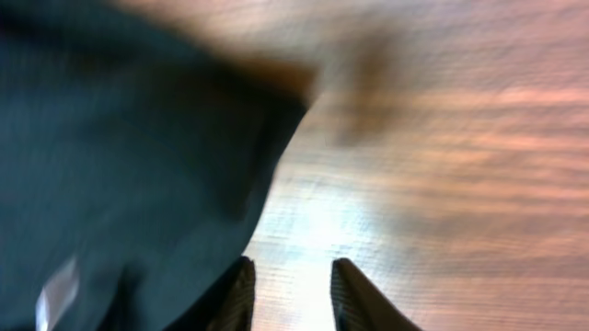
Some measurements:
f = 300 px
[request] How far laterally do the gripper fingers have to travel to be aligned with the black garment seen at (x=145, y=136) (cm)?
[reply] 6.9 to the left
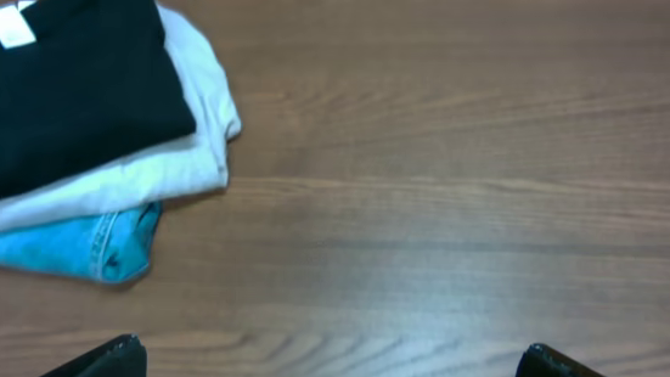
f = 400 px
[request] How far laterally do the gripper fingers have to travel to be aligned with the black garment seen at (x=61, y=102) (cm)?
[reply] 22.9 to the left
